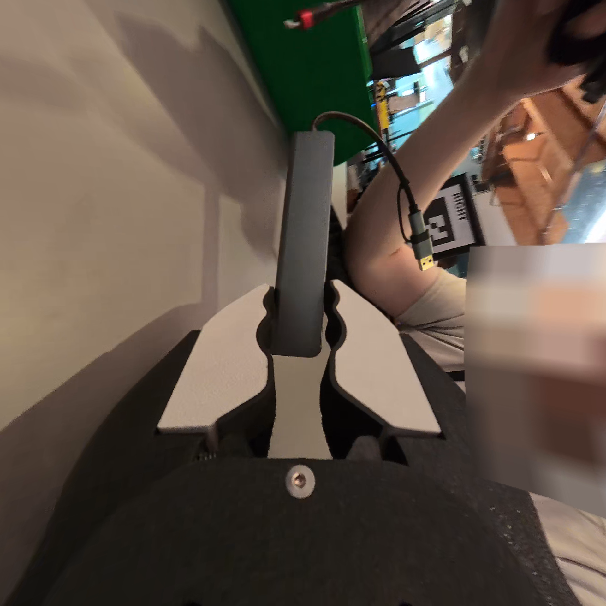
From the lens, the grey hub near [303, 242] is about 145 millimetres away.
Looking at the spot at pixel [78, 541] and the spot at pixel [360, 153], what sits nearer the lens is the spot at pixel [78, 541].
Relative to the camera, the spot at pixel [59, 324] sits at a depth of 88 millimetres.
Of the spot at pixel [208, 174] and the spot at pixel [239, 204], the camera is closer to the spot at pixel [208, 174].
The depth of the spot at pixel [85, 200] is 101 millimetres.
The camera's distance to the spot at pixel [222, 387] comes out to 72 millimetres.
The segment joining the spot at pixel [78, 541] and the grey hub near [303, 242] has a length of 132 millimetres.
